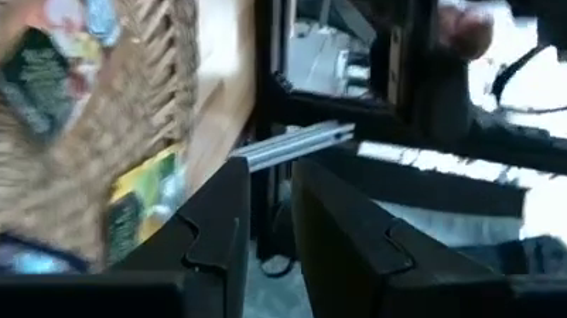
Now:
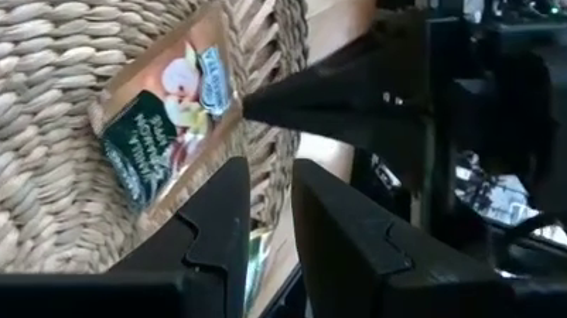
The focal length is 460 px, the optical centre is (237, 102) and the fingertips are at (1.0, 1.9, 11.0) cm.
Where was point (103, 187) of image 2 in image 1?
[8, 126]
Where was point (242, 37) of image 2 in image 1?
out of view
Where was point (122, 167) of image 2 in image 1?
[21, 103]
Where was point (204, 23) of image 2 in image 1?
out of view
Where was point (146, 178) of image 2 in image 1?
[48, 111]
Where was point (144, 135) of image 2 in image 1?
[37, 70]
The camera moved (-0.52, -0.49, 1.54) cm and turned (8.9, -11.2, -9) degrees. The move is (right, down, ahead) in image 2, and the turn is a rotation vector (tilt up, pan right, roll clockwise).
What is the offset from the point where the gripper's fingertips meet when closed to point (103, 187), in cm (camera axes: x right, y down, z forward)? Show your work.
Match in image 1: (8, 126)
Lens distortion: small
With the camera's turn undone = (8, 126) rotated by (-8.9, 11.2, 9) degrees = (103, 167)
Disparity in y = 167 − 187 = -20 px
Pixels from centre = 167 − 102 = 65 px
Depth = (focal length × move down − pixels from centre × move ahead) / disparity = (460 × (-0.49) − 65 × 1.54) / (-20) = (-225.4 − 100.1) / (-20) = -325.5 / (-20) = 16.3 cm
Right of the camera = (x − centre x) × depth / focal length = (103 − 237) × 16.3 / 460 = -4.7 cm
Down from the camera = (y − centre y) × depth / focal length = (187 − 102) × 16.3 / 460 = 3.0 cm
From the fingertips = (right, down, depth) − fingertips = (-4.7, 3.0, 16.3) − (1.0, 1.9, 11.0) = (-5.7, 1.1, 5.3) cm
Between the fingers? no
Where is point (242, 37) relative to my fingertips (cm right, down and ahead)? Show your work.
Match in image 1: out of view, so can't triangulate
Estimated depth ≈ 21.0 cm
Right of the camera = (x − centre x) × depth / focal length = (242 − 237) × 21.0 / 460 = 0.2 cm
Down from the camera = (y − centre y) × depth / focal length = (37 − 102) × 21.0 / 460 = -3.0 cm
From the fingertips = (right, down, depth) − fingertips = (0.2, -3.0, 21.0) − (1.0, 1.9, 11.0) = (-0.8, -4.9, 10.0) cm
Between the fingers? no
